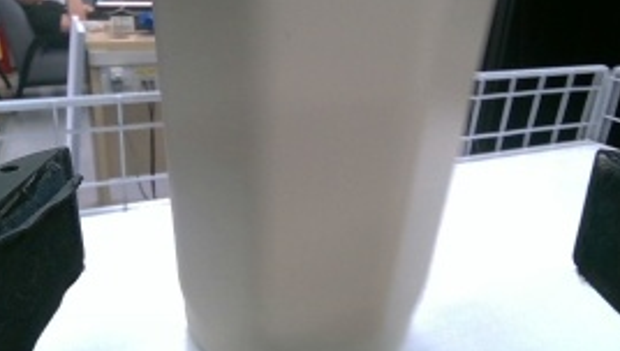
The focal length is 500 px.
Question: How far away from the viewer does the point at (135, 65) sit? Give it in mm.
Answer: Around 1428 mm.

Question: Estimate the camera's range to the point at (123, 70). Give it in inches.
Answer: Maybe 56.0 in.

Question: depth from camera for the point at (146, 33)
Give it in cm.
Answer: The camera is 158.8 cm from the point at (146, 33).

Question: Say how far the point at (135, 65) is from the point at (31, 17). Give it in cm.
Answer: Roughly 259.2 cm.

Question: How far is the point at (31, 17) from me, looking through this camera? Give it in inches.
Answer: It's about 133.8 in away.

